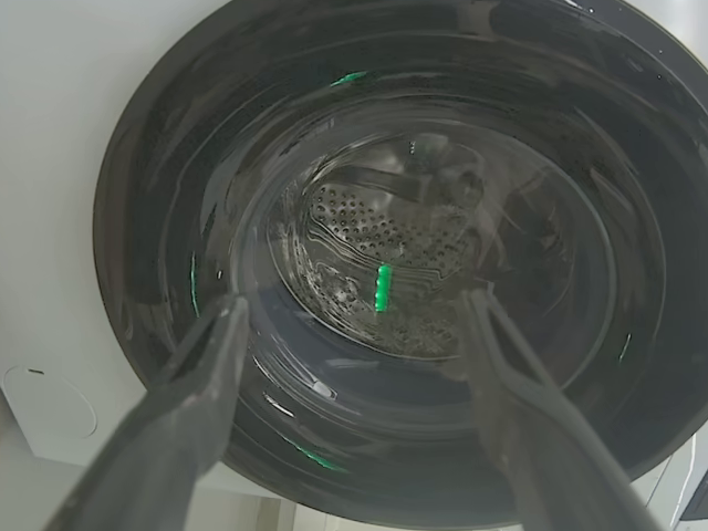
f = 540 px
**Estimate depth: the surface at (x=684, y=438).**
426 mm

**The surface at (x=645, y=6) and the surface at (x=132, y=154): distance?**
346 mm

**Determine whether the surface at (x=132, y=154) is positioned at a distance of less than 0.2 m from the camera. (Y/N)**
N

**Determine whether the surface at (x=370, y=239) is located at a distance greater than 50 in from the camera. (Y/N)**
N

